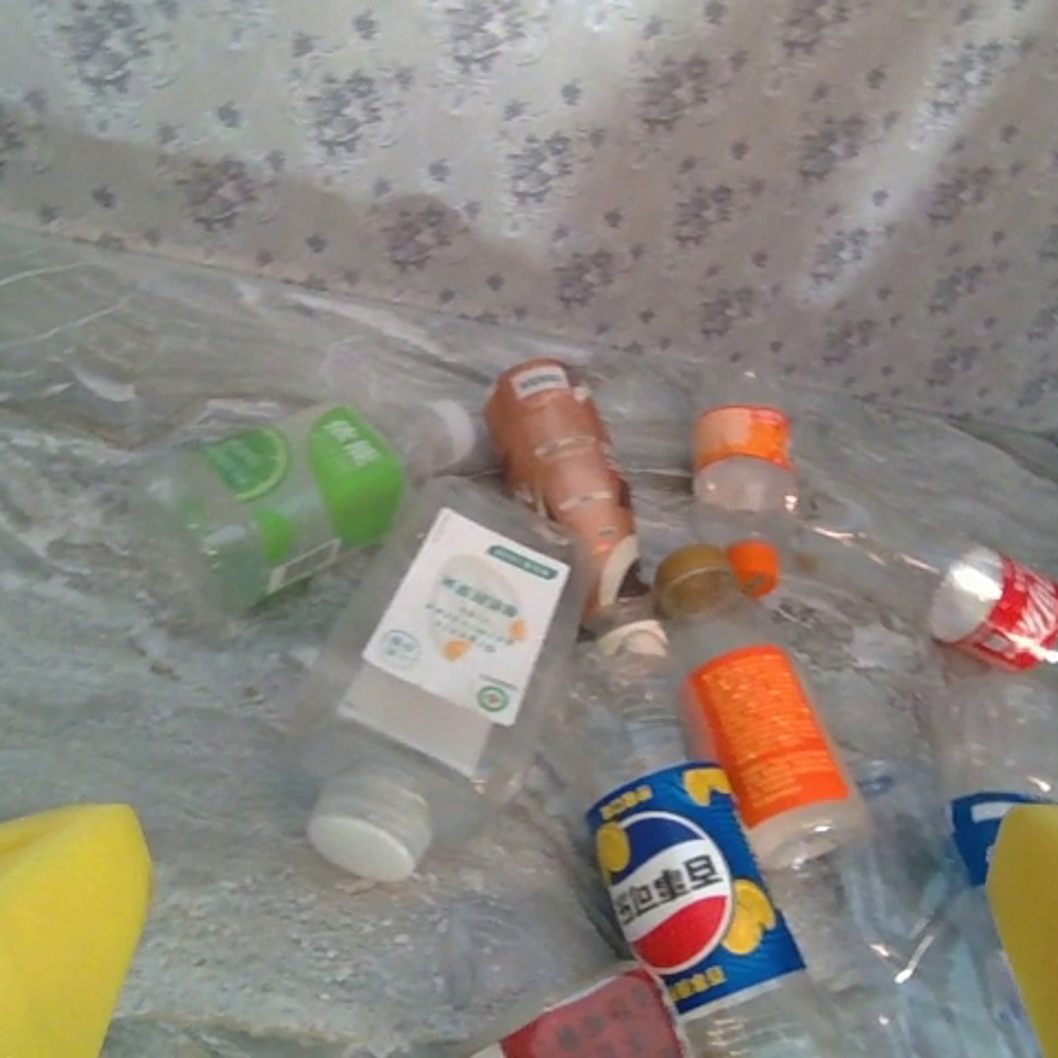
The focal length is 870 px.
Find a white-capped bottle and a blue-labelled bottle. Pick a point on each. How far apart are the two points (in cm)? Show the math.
White-capped bottle: pixel (439, 677), depth ≈ 31.7 cm
Blue-labelled bottle: pixel (699, 920), depth ≈ 29.0 cm
Offset across the image ≈ 11.9 cm
Depth offset = 31.7 - 29.0 = 2.7 cm
Total distance = √(offset across the image² + depth offset²) = √(11.9² + 2.7²) = 12.2 cm
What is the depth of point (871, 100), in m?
0.523
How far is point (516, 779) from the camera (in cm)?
30.3
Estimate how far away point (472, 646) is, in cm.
33.2
